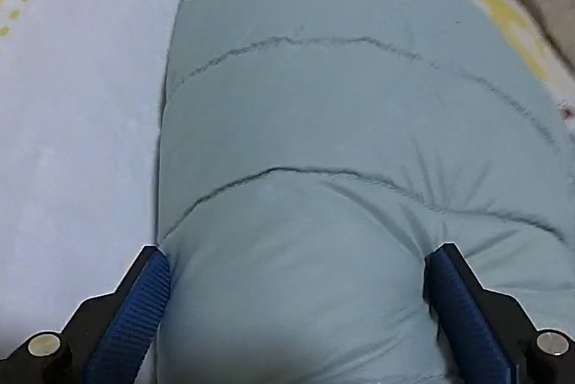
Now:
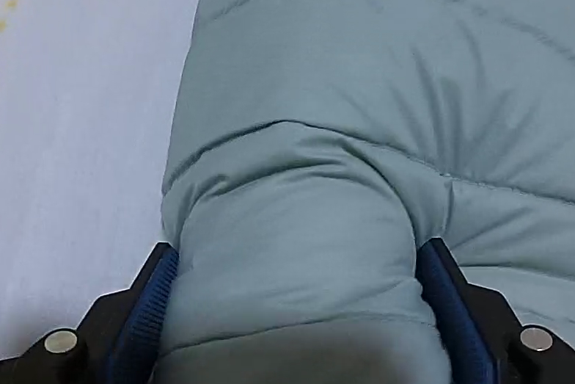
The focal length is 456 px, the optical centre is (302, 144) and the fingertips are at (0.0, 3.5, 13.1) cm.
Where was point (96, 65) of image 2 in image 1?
[74, 121]
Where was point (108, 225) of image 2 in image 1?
[89, 280]
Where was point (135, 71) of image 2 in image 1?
[110, 129]
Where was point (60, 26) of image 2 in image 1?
[39, 77]
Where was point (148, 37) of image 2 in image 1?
[122, 93]
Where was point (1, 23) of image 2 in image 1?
out of view
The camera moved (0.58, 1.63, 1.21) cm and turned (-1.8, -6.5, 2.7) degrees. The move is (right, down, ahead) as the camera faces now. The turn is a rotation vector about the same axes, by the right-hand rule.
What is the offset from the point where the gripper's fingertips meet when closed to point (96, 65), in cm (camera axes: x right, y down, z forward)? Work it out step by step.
In image 1: (74, 121)
Lens distortion: too large to triangulate
Depth ~ 13.8 cm
Right of the camera ~ -6.8 cm
Down from the camera ~ -2.6 cm
Offset = (right, down, depth) - fingertips = (-6.8, -2.6, 13.8) - (0.0, 3.5, 13.1) = (-6.8, -6.1, 0.7) cm
Between the fingers? no
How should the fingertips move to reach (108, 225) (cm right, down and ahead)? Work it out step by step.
In image 1: (89, 280)
Lens distortion: too large to triangulate
Depth ~ 11.3 cm
Right of the camera ~ -5.2 cm
Down from the camera ~ 2.2 cm
Offset = (right, down, depth) - fingertips = (-5.2, 2.2, 11.3) - (0.0, 3.5, 13.1) = (-5.2, -1.3, -1.8) cm
Between the fingers? no
